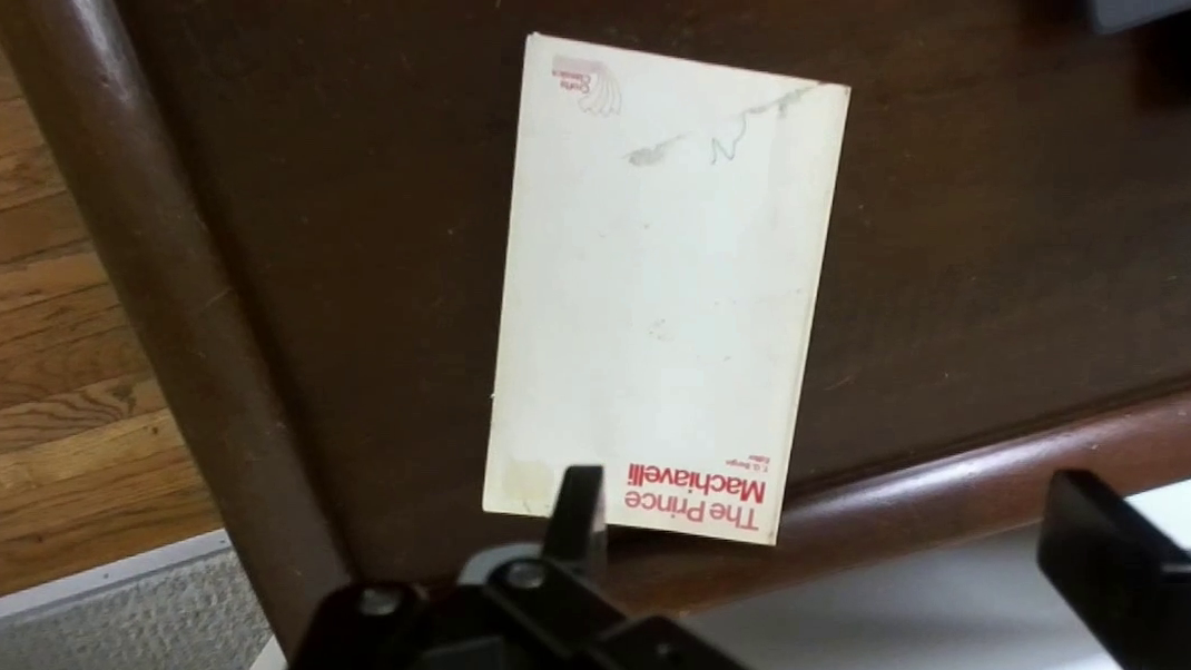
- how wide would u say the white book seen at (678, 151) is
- Approximately 0.126 meters.
